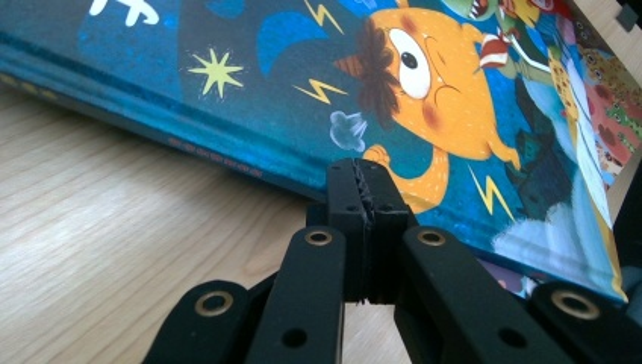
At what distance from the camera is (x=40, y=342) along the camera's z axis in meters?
0.089

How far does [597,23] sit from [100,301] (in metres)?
0.436

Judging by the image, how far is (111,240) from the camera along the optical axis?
10.3 centimetres

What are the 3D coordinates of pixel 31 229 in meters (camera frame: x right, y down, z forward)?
(-0.086, 0.014, 0.096)

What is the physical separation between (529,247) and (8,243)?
0.636 ft

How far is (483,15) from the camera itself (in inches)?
8.10

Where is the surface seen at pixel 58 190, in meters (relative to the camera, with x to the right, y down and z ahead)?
(-0.082, 0.003, 0.102)

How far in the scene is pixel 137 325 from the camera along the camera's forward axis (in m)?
0.098

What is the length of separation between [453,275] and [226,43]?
106 mm

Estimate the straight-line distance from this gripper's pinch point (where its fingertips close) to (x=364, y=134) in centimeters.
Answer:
3.2

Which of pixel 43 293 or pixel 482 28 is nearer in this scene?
pixel 43 293

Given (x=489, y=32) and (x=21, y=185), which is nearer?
(x=21, y=185)

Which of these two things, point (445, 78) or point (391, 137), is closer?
point (391, 137)

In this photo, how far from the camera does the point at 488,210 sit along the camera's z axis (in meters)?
0.153

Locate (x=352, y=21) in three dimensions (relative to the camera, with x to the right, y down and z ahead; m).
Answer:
(0.015, -0.079, 0.161)

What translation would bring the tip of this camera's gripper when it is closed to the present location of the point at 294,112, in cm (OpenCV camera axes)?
(-1.9, -2.7, 0.8)

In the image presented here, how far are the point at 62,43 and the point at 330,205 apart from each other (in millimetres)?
89

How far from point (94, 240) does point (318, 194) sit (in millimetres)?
72

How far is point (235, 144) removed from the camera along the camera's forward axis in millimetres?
105

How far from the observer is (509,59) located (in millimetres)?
199

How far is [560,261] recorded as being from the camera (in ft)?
0.511

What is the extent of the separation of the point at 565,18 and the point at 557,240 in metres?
0.183

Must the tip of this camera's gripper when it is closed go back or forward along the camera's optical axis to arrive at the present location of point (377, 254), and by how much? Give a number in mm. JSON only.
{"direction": "back", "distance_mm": 31}

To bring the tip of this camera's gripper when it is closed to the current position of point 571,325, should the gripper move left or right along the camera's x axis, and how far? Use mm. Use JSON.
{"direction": "right", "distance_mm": 30}

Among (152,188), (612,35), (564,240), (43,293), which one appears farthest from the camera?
(612,35)

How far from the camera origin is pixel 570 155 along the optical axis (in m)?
0.187

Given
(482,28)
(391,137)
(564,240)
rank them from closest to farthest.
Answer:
(391,137) → (564,240) → (482,28)
